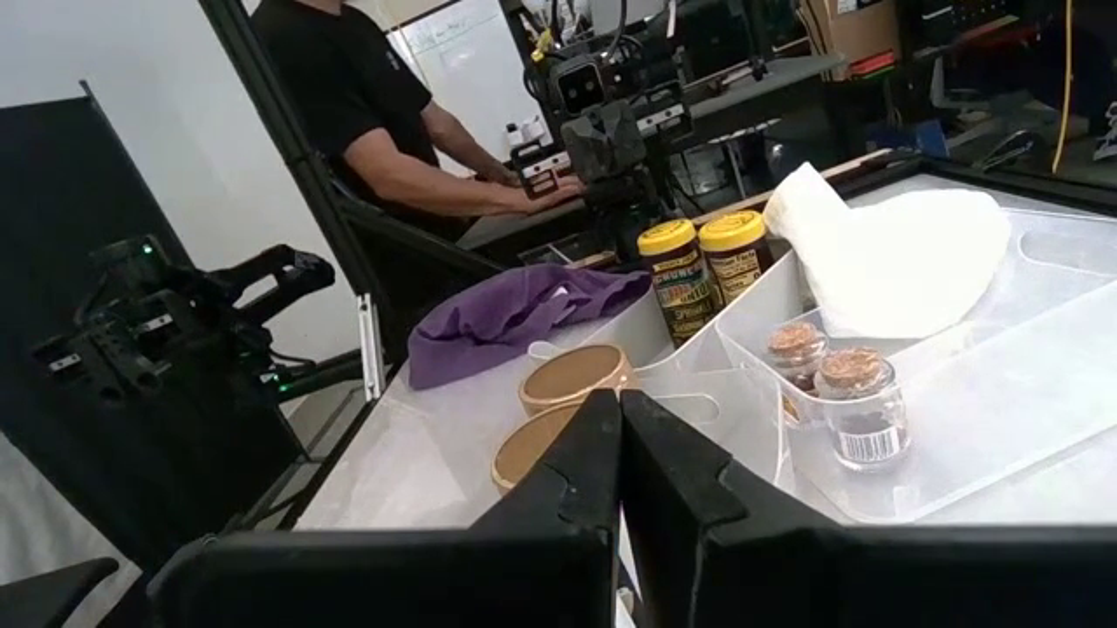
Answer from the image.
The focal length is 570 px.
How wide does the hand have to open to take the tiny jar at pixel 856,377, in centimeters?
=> 4 centimeters
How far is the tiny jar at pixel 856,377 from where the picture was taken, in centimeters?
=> 29 centimeters
